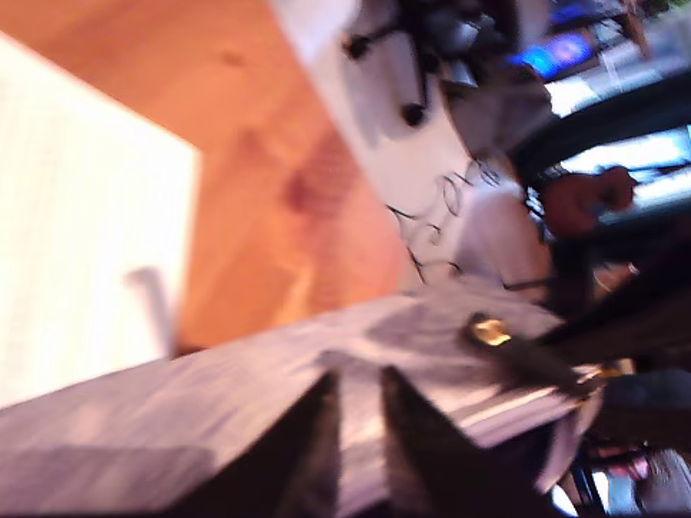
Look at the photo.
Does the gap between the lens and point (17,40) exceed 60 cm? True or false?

false

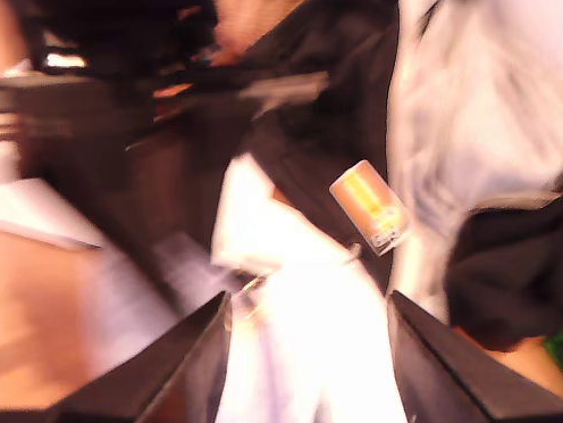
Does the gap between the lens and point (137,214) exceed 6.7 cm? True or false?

true

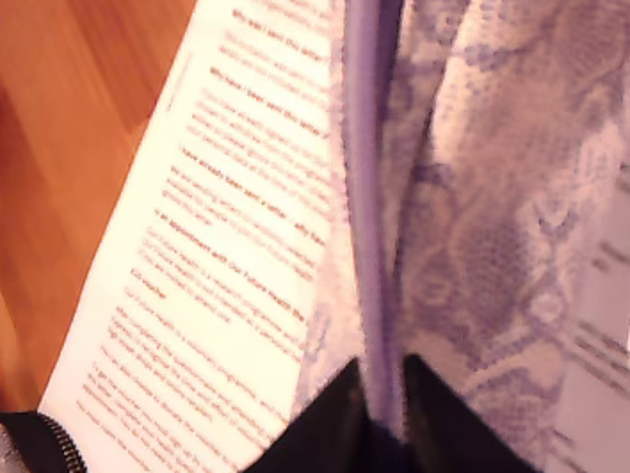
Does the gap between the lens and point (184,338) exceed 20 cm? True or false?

true

